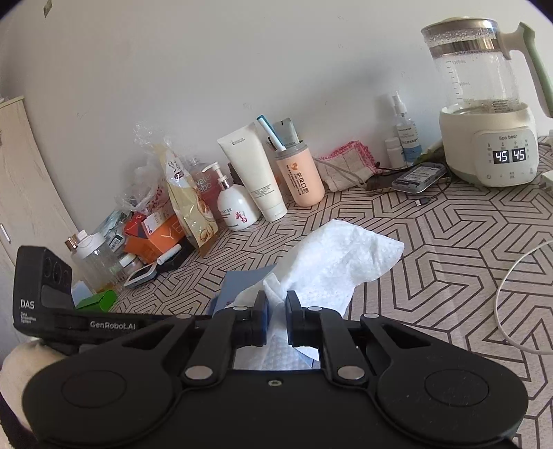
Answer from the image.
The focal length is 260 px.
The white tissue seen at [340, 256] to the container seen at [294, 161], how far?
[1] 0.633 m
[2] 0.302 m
[2]
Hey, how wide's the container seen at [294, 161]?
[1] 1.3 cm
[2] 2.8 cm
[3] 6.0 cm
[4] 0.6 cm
[3]
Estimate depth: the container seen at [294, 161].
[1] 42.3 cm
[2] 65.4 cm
[1]
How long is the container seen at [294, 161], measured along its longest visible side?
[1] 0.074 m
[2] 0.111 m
[2]
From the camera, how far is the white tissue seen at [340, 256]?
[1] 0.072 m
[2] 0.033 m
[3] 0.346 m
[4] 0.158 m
[4]
